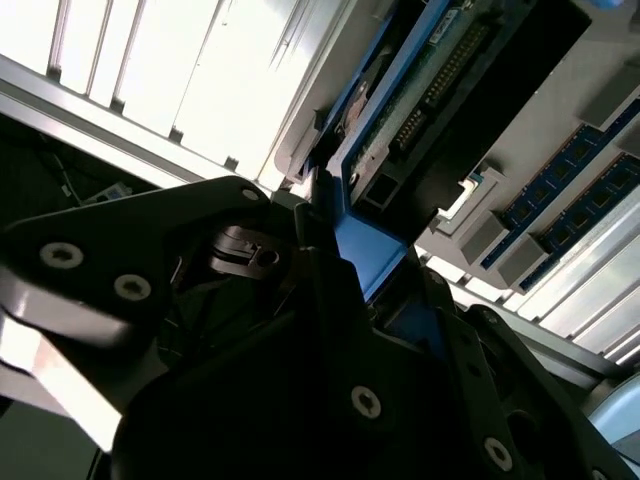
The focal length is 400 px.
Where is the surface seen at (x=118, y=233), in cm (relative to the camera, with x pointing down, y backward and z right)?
(-0.1, -7.6, -3.9)

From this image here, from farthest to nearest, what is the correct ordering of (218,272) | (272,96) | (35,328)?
(272,96) → (218,272) → (35,328)

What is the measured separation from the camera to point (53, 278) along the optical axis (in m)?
0.06

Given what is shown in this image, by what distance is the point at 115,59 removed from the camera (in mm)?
237

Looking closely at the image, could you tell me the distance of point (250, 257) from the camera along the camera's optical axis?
10.9 centimetres

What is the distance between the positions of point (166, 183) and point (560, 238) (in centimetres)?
27.3

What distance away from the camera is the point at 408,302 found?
0.396 feet

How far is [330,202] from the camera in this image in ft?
0.44

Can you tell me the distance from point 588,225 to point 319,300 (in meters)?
0.24

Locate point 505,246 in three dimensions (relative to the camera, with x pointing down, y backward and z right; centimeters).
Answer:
(0.5, -25.9, 12.3)

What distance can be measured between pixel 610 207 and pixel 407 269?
19.1cm

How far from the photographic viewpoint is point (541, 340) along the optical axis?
0.35 metres

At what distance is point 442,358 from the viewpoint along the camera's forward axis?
0.09 meters

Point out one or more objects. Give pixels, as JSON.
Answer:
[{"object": "disk", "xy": [425, 85]}]

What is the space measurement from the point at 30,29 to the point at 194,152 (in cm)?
11.3

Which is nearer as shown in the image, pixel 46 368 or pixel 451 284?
pixel 46 368

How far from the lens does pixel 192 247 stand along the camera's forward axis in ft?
0.31
